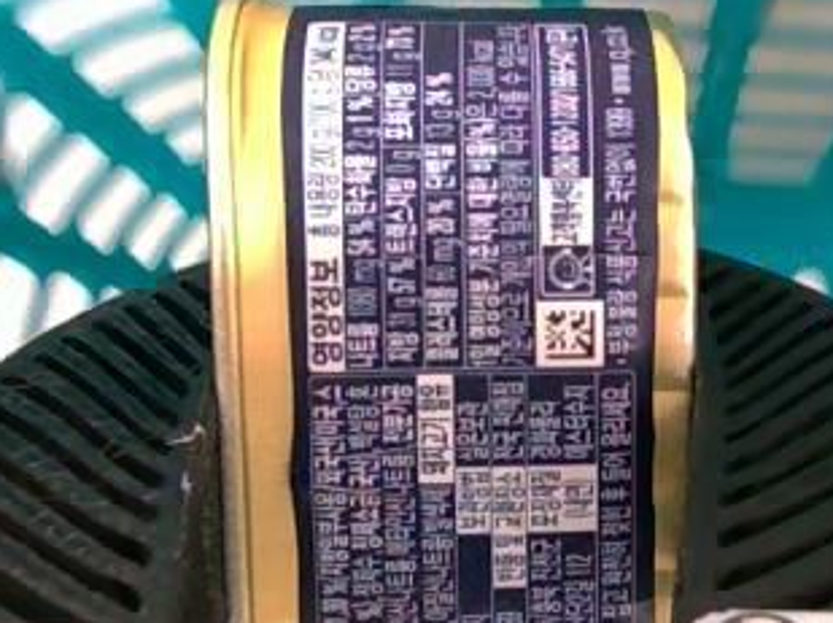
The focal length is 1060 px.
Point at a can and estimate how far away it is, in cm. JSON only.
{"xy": [451, 192], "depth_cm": 10.5}
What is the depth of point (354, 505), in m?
0.11
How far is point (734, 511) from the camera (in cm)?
9.1
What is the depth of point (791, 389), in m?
0.11
